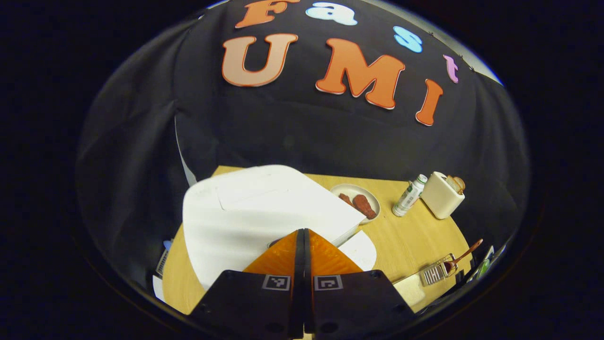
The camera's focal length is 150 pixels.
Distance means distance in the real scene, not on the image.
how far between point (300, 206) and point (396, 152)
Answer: 69.2cm
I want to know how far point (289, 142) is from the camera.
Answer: 65.6cm
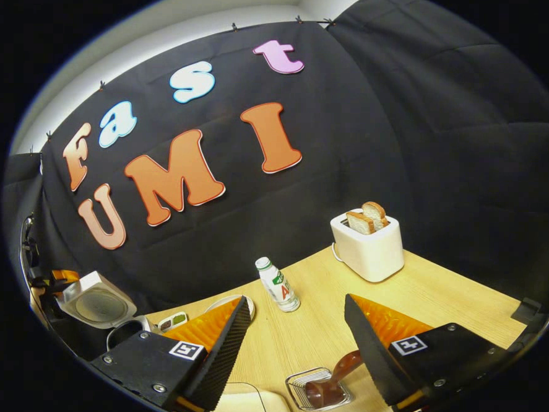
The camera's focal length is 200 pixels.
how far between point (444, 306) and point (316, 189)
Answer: 64.9cm
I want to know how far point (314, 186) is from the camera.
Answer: 77.6cm
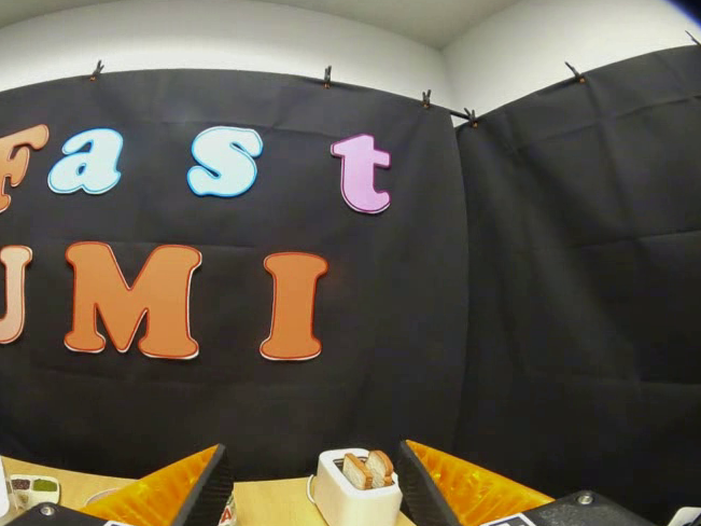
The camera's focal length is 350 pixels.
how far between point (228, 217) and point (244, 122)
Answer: 34.0cm
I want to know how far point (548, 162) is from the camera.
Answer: 90.1cm
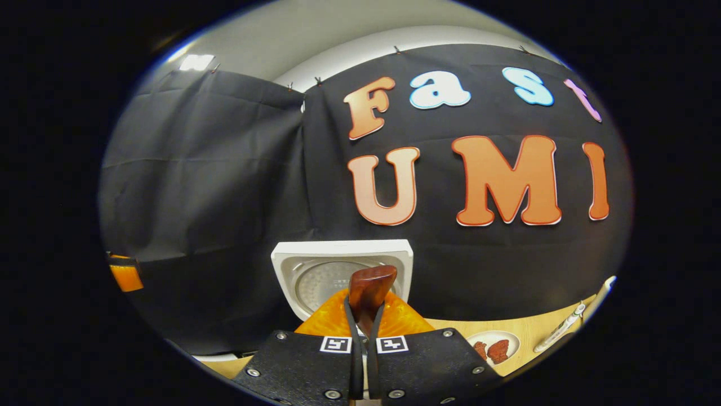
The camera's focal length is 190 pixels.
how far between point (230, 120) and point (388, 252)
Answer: 89.9cm
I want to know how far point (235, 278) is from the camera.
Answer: 54.0cm
